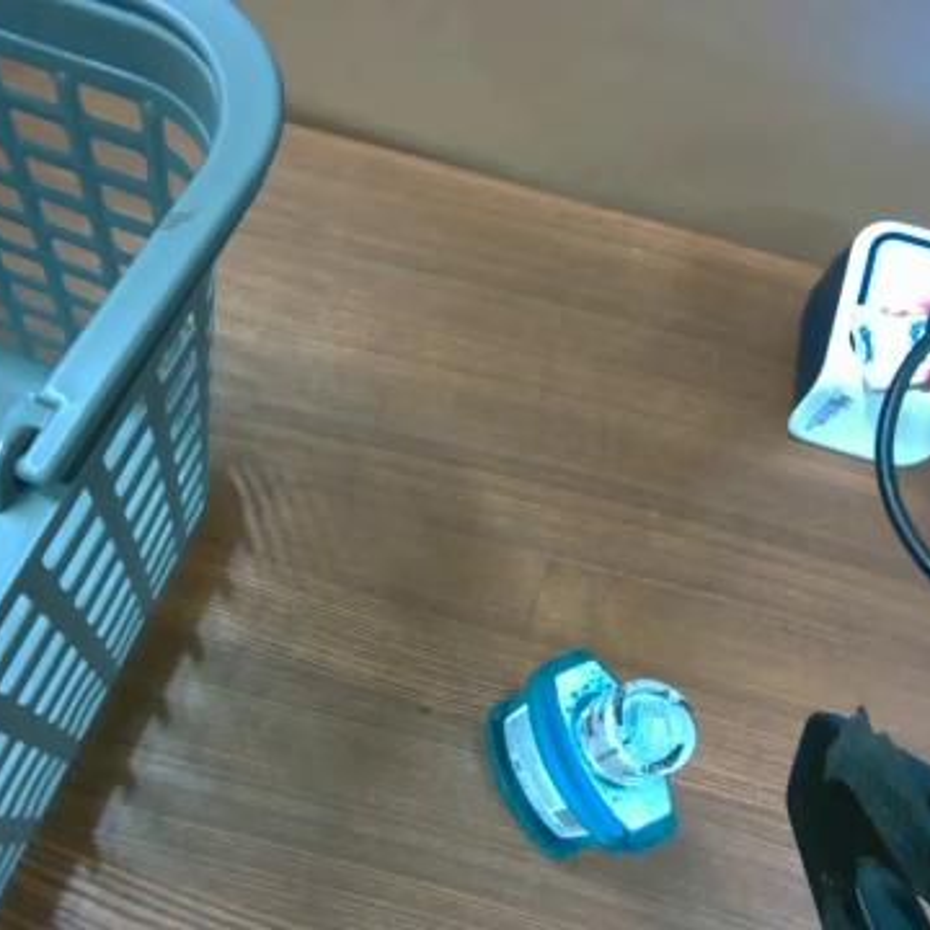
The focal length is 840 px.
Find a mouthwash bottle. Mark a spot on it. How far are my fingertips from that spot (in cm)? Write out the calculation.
Where the fingertips would meet: pixel (366, 763), depth: about 9.5 cm
Mouthwash bottle: pixel (590, 734), depth: about 29.9 cm
Ahead = object depth - fingertip depth = 29.9 - 9.5 = 20.4 cm
Right of the fingertips: about 7.8 cm
Down from the fingertips: about 6.2 cm
Distance = sqrt(ahead^2 + right^2 + down^2) = sqrt(20.4^2 + 7.8^2 + 6.2^2) = 22.7 cm
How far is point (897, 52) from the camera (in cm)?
47.4
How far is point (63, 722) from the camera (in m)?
0.330
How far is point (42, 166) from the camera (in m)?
0.378
